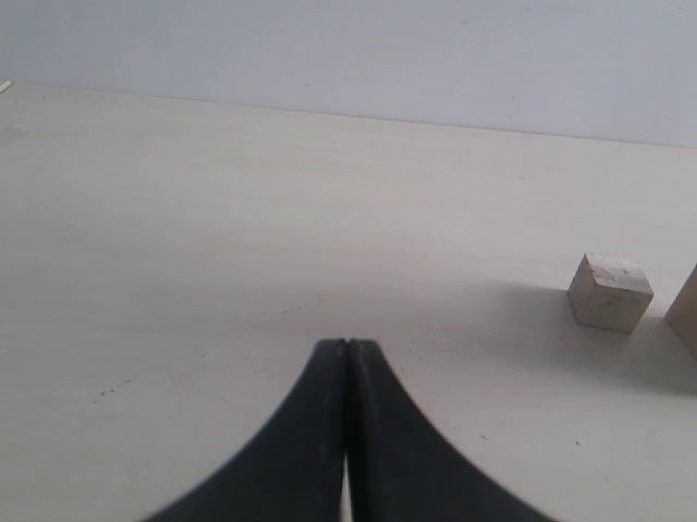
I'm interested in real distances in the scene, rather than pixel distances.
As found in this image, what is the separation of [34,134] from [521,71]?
0.543 m

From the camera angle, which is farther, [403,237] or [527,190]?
[527,190]

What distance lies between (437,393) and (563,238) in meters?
0.233

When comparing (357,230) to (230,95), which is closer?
(357,230)

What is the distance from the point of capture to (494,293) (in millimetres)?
417

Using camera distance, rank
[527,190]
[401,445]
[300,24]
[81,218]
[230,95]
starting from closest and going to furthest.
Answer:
[401,445], [81,218], [527,190], [300,24], [230,95]

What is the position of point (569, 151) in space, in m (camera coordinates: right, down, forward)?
(0.269, -0.103, 0.652)

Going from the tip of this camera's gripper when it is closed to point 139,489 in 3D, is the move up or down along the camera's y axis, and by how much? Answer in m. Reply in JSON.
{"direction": "down", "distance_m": 0.093}

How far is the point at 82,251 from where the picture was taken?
16.11 inches

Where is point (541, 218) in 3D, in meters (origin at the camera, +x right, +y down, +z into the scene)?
(0.188, -0.018, 0.518)

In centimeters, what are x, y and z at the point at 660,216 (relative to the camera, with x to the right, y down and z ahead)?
(31.4, -2.0, 54.2)

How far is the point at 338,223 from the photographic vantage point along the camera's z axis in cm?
47.4

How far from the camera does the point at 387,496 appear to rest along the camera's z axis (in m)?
0.063

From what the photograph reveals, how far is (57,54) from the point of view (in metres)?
0.634

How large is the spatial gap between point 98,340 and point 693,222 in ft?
1.792

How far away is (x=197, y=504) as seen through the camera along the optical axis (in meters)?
0.060

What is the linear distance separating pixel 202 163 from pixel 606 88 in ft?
1.601

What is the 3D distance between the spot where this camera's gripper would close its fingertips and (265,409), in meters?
0.209

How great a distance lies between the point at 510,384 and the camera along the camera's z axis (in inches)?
13.55

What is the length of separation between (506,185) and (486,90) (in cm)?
15.7

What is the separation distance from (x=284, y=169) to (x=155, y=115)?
185 millimetres

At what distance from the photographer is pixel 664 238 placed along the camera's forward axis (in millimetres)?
510

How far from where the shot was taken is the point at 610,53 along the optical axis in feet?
2.078

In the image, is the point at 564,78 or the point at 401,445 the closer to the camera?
the point at 401,445

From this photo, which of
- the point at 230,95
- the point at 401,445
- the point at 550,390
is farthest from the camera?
the point at 230,95

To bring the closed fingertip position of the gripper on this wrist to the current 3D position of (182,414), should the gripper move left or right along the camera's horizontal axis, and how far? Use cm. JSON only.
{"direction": "left", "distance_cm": 9.4}

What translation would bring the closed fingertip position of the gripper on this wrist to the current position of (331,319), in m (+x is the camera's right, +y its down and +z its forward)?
(-0.012, 0.026, 0.256)
